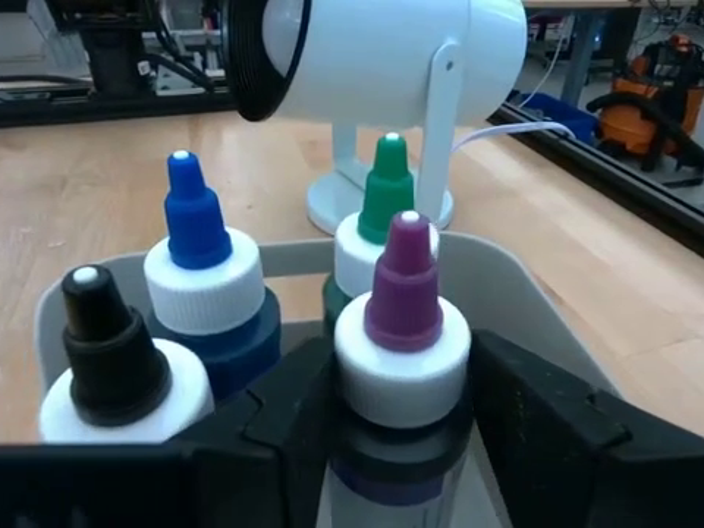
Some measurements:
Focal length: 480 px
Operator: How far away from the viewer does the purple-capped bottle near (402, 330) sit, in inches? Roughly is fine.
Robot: 4 in
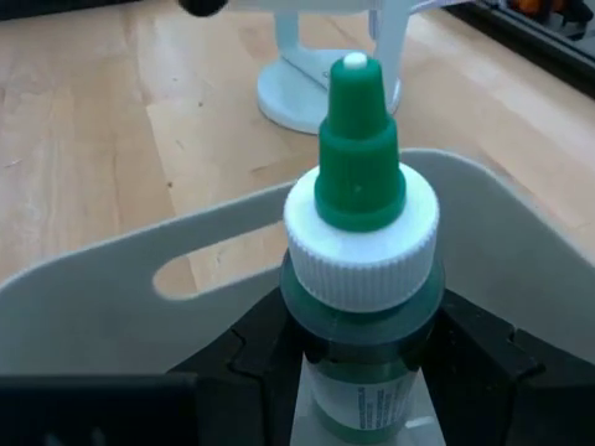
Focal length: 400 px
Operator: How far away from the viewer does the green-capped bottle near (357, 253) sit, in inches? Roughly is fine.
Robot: 3 in
